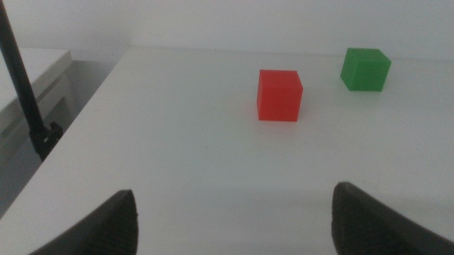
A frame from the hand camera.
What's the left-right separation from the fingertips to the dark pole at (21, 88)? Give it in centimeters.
Left: 28.1 cm
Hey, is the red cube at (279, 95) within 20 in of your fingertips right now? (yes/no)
Yes
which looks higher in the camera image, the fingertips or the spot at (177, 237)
The fingertips
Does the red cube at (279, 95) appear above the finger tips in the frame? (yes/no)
Yes
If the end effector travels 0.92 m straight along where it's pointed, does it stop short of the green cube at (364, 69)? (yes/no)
No
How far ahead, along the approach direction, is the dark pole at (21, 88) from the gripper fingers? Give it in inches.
13.0 in
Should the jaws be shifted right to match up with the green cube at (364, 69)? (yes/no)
Yes
